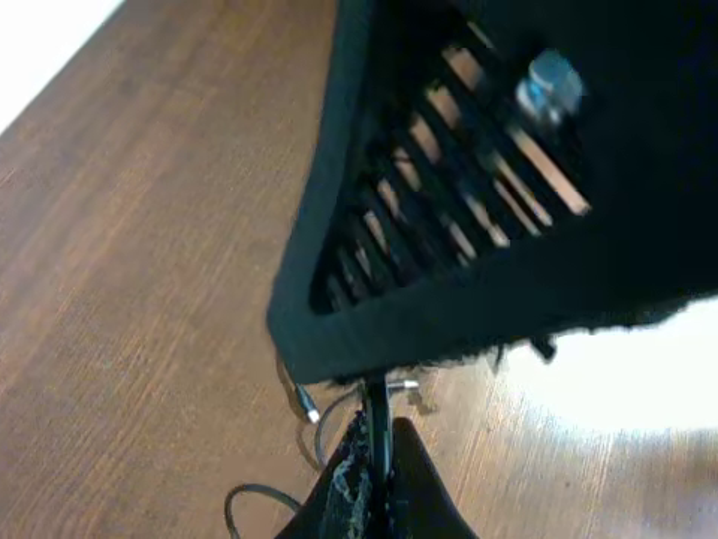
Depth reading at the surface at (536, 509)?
36.2 cm

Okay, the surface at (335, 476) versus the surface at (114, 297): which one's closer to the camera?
the surface at (335, 476)

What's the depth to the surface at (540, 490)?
36.8 cm

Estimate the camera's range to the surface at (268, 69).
51.7 cm

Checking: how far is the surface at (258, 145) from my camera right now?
47.7 cm

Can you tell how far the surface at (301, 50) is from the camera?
53.0 cm

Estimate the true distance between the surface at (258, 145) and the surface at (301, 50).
13.4 cm

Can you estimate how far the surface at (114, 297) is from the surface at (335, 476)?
39.4 cm

